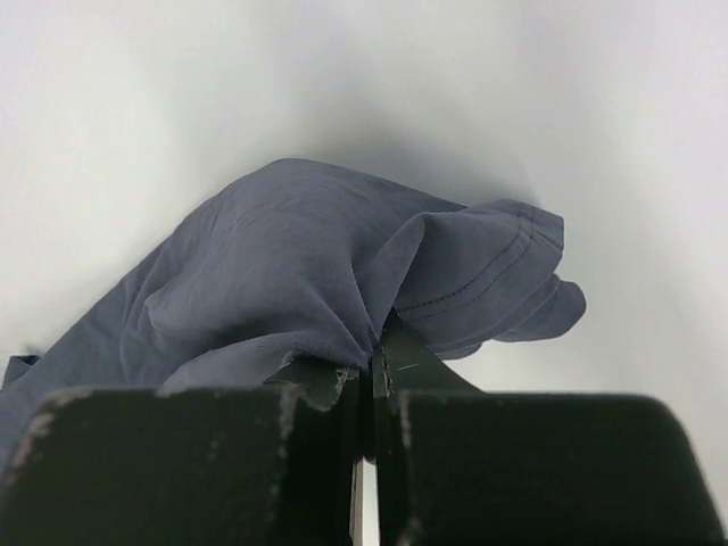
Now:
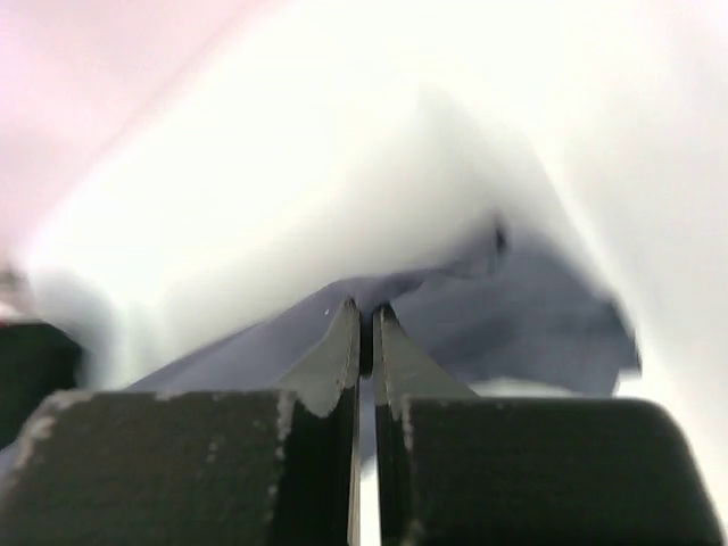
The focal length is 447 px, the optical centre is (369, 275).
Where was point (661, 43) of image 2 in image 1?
out of view
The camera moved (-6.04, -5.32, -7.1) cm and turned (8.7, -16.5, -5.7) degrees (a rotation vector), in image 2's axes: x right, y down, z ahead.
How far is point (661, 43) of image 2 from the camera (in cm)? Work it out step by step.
In image 1: out of view, so can't triangulate
Depth ≈ 24.8 cm
